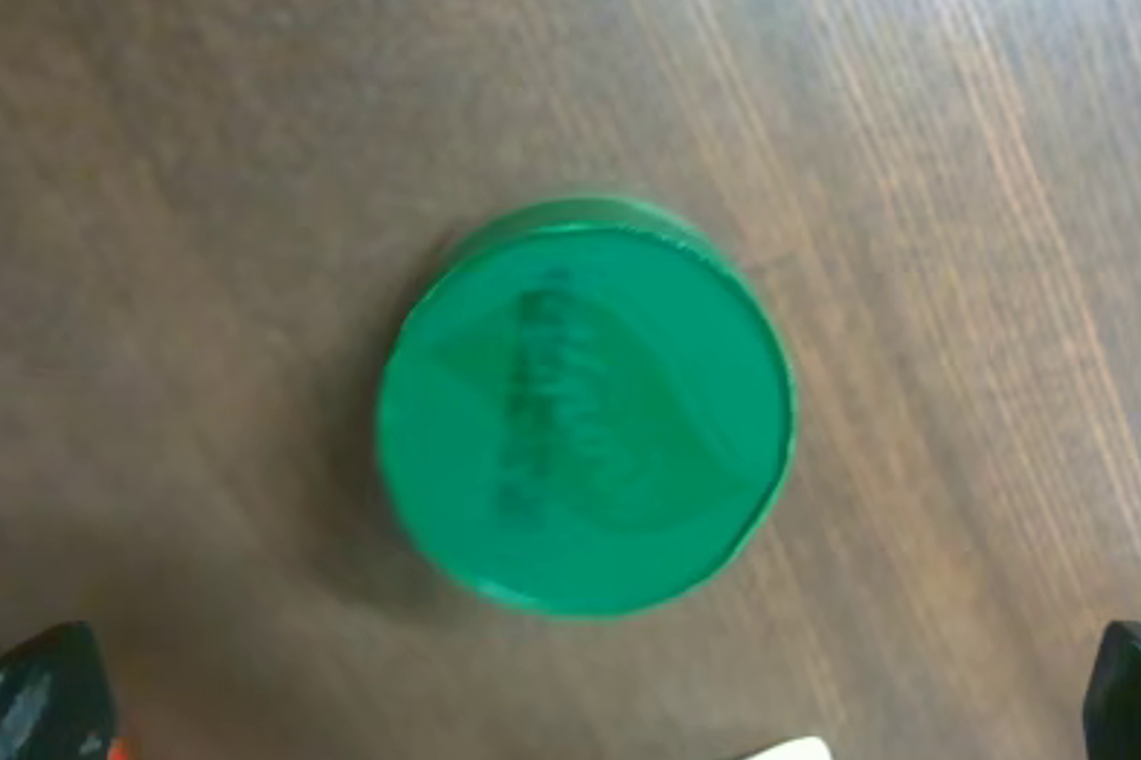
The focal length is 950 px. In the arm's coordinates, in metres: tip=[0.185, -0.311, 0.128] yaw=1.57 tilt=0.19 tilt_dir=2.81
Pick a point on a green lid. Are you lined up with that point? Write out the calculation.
Green lid: at (587, 407)
Where the gripper would land: (586, 461)
Gap right in the picture ≈ 0.000 m
Gap up in the picture ≈ 0.009 m
Picture right, in the arm's axes = (cos(yaw), sin(yaw)) = (cos(1.57), sin(1.57)) = (0.001, 1.000)
Picture up, in the arm's axes = (-sin(yaw), cos(yaw)) = (-1.000, 0.001)
Move = gap right × picture right + gap up × picture up = 0.000 × (0.001, 1.000) + 0.009 × (-1.000, 0.001) = (-0.009, 0.000) m
Target = tip + move = (0.185, -0.311) + (-0.009, 0.000) = (0.176, -0.311) m
Distance to move = √((-0.009)² + 0.000²) = 0.009 m
Lined up (within 0.02 m)? 0.009 < 0.02, so yes
